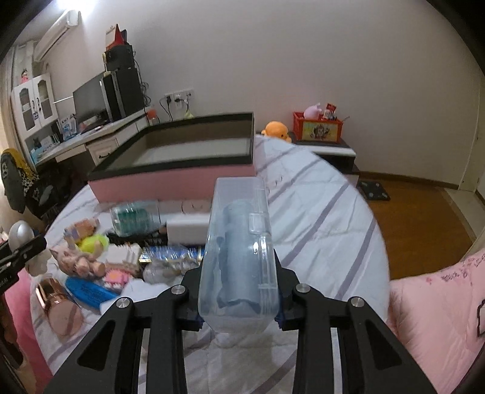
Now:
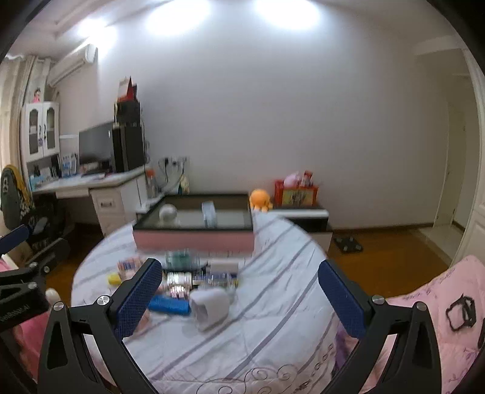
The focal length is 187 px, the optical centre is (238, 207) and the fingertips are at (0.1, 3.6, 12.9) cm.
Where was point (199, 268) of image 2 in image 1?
[158, 232]
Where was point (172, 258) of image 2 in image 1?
[119, 216]
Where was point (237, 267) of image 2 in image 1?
[207, 230]
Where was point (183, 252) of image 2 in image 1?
[131, 206]
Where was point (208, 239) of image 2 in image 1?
[186, 179]
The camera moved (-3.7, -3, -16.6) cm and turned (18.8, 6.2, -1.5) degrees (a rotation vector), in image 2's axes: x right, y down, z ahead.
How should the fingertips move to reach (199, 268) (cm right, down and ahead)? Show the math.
In image 1: (158, 232)
Lens distortion: small
Without the rotation = (158, 232) rotated by (-18.8, -6.2, 1.5) degrees = (121, 301)
Disparity in x = 121 - 199 = -78 px
Pixels from centre = 121 - 238 = -117 px
Depth = (focal length * move right - pixels from centre * move ahead) / disparity = (187 * (-3.7) - (-117) * (-16.6)) / (-78) = (-691.9 - 1942.2) / (-78) = -2634.1 / (-78) = 33.8 cm
Right of the camera: about -7.4 cm
Down from the camera: about 11.6 cm
From the fingertips = (right, down, depth) - fingertips = (-7.4, 11.6, 33.8) - (0.1, 3.6, 12.9) = (-7.5, 8.0, 20.9) cm
Is that point where the fingertips would close? no
